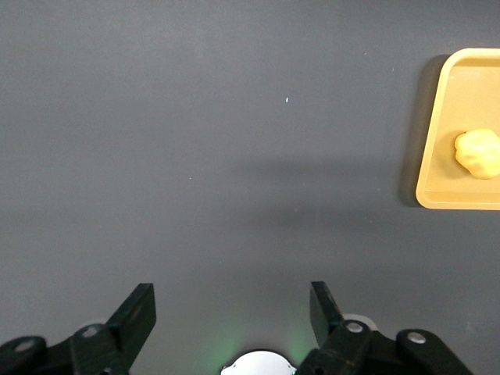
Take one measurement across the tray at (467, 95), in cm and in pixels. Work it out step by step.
True size ≈ 26.6 cm
Edges: (458, 51), (458, 208)
Size in the image = 208 - 51 = 157 px
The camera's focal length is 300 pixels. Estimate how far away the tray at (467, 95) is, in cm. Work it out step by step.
Distance = focal length × true size / size in the image = 300 × 26.6 / 157 = 50.8 cm
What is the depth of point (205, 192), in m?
0.561
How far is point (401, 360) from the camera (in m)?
0.097
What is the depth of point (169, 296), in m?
0.637
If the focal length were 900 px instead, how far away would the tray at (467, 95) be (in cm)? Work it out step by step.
Distance = focal length × true size / size in the image = 900 × 26.6 / 157 = 152.5 cm
